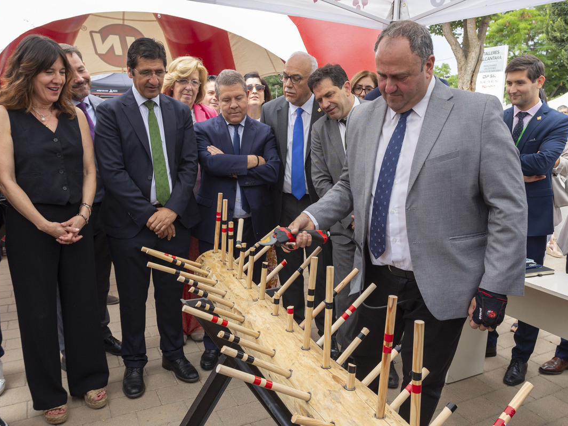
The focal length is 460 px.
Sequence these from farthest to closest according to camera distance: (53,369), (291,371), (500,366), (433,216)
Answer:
(500,366) → (53,369) → (433,216) → (291,371)

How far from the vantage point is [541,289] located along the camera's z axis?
2847 mm

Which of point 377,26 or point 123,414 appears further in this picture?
point 377,26

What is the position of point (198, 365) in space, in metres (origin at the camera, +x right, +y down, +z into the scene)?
(-0.65, 1.17, 3.54)

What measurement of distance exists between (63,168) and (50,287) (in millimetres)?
704

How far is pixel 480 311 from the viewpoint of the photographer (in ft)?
6.26

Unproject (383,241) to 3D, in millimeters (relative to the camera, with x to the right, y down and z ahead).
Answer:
(458, 131, 2109)

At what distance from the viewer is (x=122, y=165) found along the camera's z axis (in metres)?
3.05

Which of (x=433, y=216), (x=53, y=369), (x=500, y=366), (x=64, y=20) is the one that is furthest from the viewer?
(x=64, y=20)

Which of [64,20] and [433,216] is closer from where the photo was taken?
[433,216]

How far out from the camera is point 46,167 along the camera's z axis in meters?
2.65

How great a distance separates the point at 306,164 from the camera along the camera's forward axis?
3651 mm

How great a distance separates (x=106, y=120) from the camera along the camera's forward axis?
3027 millimetres

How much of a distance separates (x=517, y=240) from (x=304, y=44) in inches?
213

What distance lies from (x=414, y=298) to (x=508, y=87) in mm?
2255

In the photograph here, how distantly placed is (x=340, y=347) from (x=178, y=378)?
131 cm

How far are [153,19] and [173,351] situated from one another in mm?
5883

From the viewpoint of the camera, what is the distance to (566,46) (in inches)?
948

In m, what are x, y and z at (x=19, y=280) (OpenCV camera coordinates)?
(-1.51, 0.38, 2.66)

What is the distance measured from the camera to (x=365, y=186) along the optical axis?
2.17m

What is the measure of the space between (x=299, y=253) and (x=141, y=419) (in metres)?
1.65

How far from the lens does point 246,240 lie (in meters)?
3.59

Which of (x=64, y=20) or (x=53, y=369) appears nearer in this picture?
(x=53, y=369)
